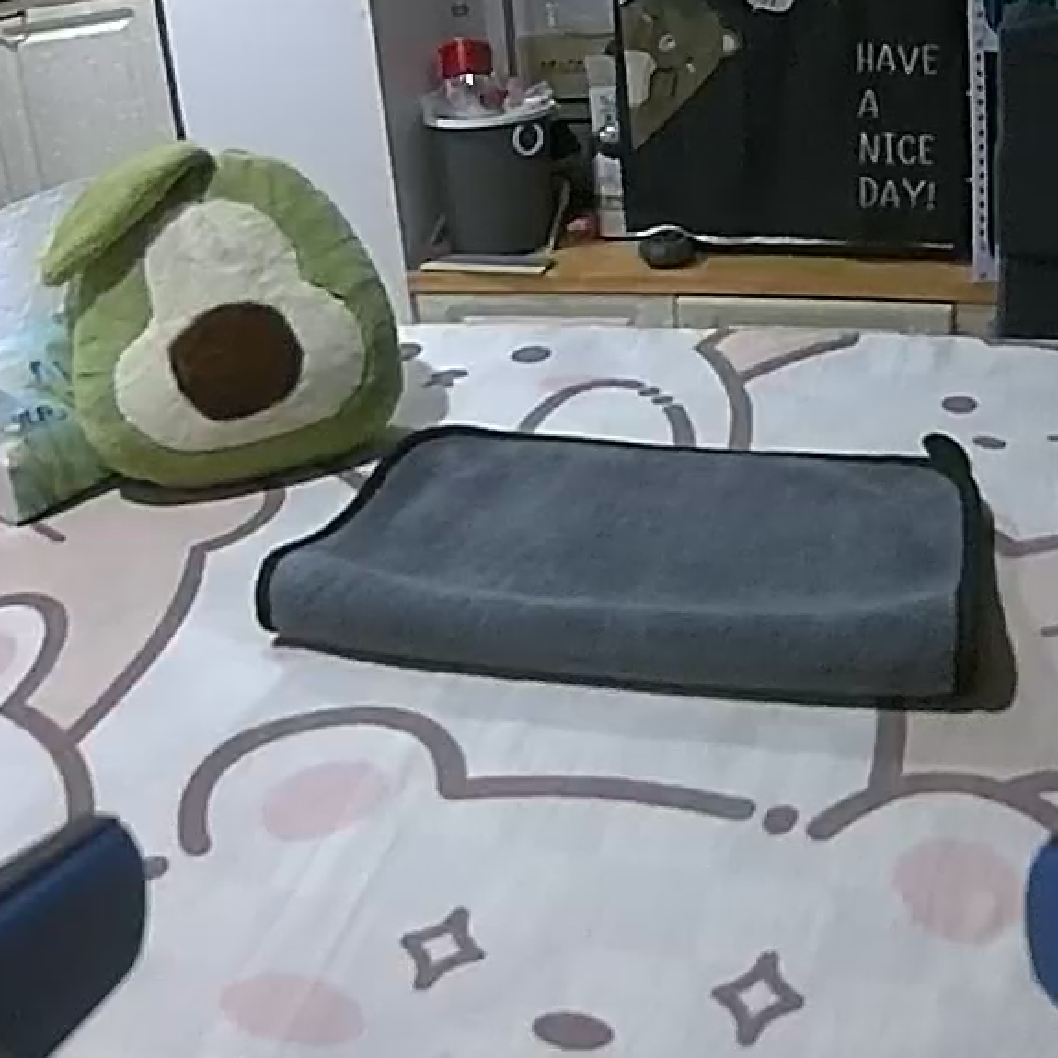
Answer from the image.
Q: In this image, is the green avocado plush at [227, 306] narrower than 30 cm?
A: Yep
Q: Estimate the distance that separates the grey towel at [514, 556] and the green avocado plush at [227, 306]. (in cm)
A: I get 21.7 cm.
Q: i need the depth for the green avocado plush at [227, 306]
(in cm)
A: Roughly 69.0 cm.
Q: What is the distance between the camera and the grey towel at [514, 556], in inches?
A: Its depth is about 23.9 in.
